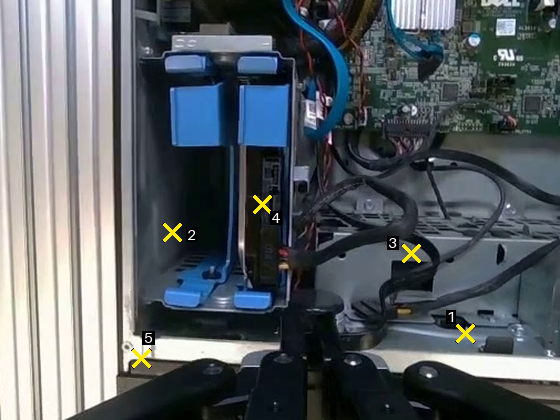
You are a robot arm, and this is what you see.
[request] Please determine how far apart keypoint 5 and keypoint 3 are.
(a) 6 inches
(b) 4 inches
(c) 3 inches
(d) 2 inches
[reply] (a)
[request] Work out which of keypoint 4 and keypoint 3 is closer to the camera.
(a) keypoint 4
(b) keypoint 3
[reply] (a)
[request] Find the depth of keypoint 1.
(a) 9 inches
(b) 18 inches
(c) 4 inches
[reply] (a)
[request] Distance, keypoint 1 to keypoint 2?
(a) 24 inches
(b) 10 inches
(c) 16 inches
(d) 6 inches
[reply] (d)
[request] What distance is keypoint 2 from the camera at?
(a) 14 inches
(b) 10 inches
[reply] (b)
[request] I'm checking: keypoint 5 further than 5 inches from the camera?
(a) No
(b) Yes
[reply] (b)
